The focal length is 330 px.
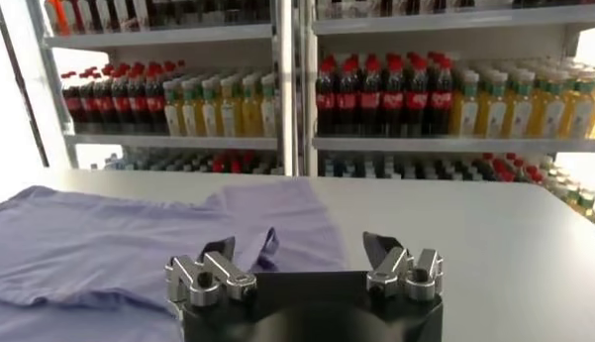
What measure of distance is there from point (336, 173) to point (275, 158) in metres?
0.26

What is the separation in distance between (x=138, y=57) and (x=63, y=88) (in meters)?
0.36

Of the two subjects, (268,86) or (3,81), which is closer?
(268,86)

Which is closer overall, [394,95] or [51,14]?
[394,95]

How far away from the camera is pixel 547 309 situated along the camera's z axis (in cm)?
29.4

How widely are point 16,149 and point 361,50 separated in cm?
240.3

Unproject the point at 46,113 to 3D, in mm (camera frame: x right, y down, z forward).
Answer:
(-1589, -362, 2036)

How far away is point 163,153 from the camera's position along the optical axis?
1439mm

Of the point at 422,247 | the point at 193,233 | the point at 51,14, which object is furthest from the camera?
the point at 51,14

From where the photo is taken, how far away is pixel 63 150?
210.2 centimetres

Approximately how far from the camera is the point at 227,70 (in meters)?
1.33

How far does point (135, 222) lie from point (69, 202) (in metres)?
0.16

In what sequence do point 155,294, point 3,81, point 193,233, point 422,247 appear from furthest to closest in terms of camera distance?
point 3,81 → point 193,233 → point 422,247 → point 155,294

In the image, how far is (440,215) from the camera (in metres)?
0.45

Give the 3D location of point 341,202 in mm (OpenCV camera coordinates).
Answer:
(65, 47, 493)

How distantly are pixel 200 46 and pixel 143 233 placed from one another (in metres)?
1.16

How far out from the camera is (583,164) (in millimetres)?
1207

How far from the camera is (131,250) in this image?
401 millimetres

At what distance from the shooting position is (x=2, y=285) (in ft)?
1.13

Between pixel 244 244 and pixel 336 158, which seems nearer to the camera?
pixel 244 244

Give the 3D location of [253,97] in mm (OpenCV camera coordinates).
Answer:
(-148, -247, 1107)

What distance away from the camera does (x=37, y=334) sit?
0.922 ft

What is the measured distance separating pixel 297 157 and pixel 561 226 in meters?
0.71
